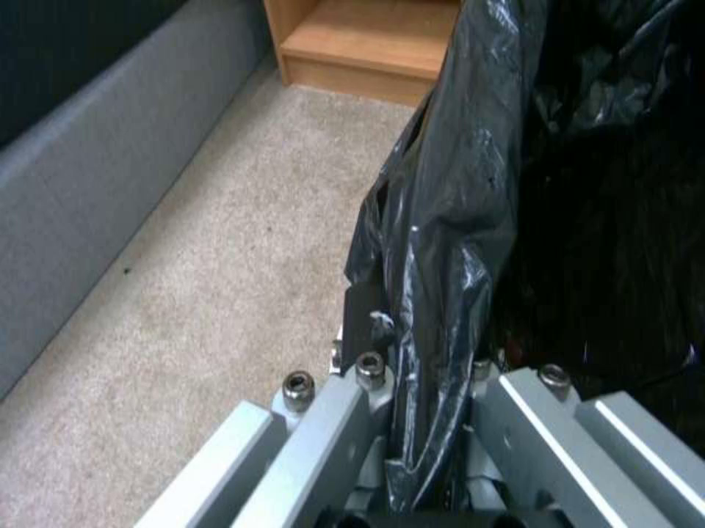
Question: Compute the depth of the spot at (98, 39) in camera coordinates. Reply in plain English.
Answer: Close to 49.2 cm.

Question: In terms of distance to the camera, which is greater: the spot at (224, 178) or the spot at (47, 131)? Reply in plain English.
Answer: The spot at (224, 178), by depth.

Question: Which is closest to the camera between the spot at (262, 47) and the spot at (261, 355)? Reply in plain English.
Answer: Looks like the spot at (261, 355).

Question: How far does the camera sit from the spot at (440, 40)? Reply in plain English.
Answer: I'd estimate 64.8 cm.

Question: Estimate depth: the spot at (244, 152). Reply in plain English.
Answer: Depth: 68.8 cm.

Question: What is the direct line distance between the spot at (98, 39) and the spot at (261, 355)? Reply in plain English.
Answer: Looks like 40.4 cm.

Question: Using depth, how far is the spot at (47, 131) from the spot at (440, 40)? Reply in plain English.
Answer: That's roughly 61.4 cm.

Question: How far apart are the spot at (224, 178) and the spot at (262, 47) in real space, point to point? Reply in plain English.
Answer: Straight line: 30.7 cm.

